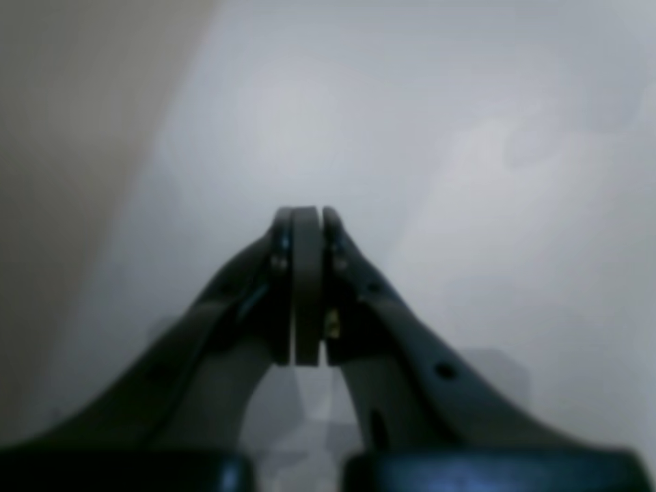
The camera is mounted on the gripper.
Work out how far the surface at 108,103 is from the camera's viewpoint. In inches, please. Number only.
8.0

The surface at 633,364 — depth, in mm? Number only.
159

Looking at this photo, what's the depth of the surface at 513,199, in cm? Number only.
16.8

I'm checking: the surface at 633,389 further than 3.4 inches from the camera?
yes

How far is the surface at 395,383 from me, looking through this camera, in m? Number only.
0.068

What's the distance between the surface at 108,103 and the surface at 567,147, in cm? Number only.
23.4

